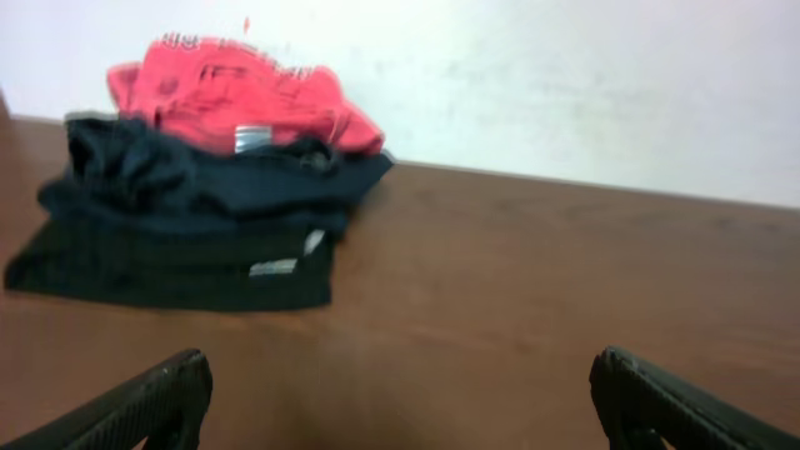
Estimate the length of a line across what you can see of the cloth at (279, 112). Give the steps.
True span: about 26.4 cm
Edge pixels: (117, 66), (383, 142)
Span in the image = sqrt((383 - 117)^2 + (142 - 66)^2) = 277 px
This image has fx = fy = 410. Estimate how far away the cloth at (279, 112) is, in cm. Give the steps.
Distance = focal length * true span / span in the image = 410 * 26.4 / 277 = 39.1 cm
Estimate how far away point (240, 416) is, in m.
0.269
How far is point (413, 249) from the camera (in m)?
0.449
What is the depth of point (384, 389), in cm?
30.0
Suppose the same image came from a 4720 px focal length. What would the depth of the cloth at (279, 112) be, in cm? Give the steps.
Distance = focal length * true span / span in the image = 4720 * 26.4 / 277 = 449.8 cm
